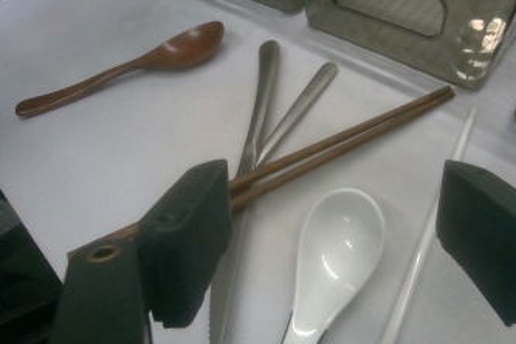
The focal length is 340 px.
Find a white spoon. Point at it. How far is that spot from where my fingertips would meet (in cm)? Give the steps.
Where the fingertips would meet: pixel (329, 177), depth ~ 11.2 cm
White spoon: pixel (341, 240), depth ~ 17.3 cm
Forward = object depth - fingertip depth = 17.3 - 11.2 = 6.1 cm
Right of the fingertips ~ 1.1 cm
Down from the fingertips ~ 3.6 cm
Total distance = sqrt(forward**2 + right**2 + down**2) = sqrt(6.1**2 + 1.1**2 + 3.6**2) = 7.2 cm
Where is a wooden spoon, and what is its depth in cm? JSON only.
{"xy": [191, 47], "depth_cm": 27.2}
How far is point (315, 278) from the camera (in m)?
0.17
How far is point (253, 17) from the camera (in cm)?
30.5
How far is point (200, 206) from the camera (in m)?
0.07
